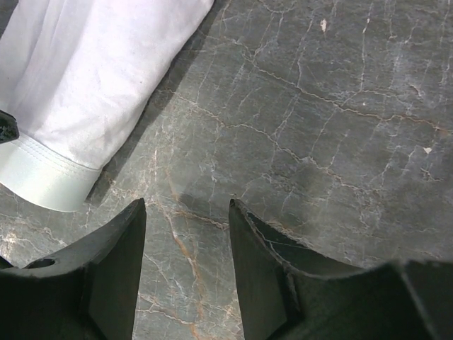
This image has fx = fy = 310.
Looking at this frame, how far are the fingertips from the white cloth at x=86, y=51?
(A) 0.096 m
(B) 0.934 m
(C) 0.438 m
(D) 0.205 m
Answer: (A)
